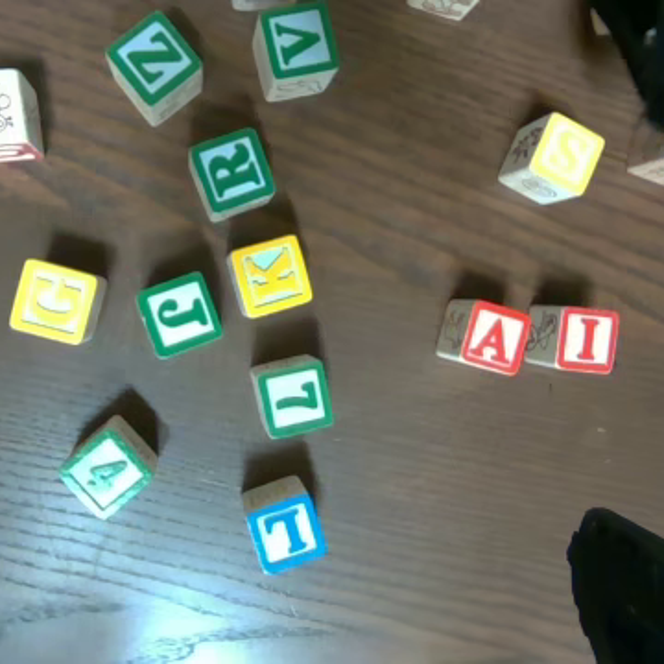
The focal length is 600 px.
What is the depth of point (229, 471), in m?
0.292
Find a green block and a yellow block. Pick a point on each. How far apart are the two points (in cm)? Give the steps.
Green block: pixel (181, 316), depth: about 25.5 cm
Yellow block: pixel (266, 266), depth: about 25.8 cm
Gap across the image: about 4.2 cm
Depth gap = 25.8 - 25.5 = 0.3 cm
Distance = sqrt(gap across the image^2 + depth gap^2) = sqrt(4.2^2 + 0.3^2) = 4.2 cm
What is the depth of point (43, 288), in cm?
24.6
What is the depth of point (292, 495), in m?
0.271
